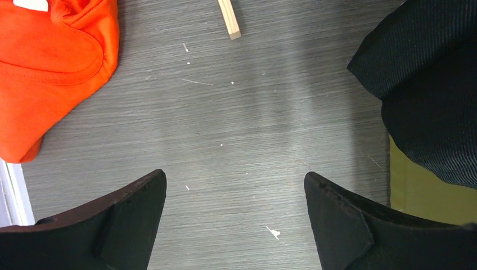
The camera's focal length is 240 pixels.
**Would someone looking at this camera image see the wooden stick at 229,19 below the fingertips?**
No.

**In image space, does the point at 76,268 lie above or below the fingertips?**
In the frame, the point at 76,268 is below the fingertips.

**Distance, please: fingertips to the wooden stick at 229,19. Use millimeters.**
The fingertips are 172 millimeters from the wooden stick at 229,19.

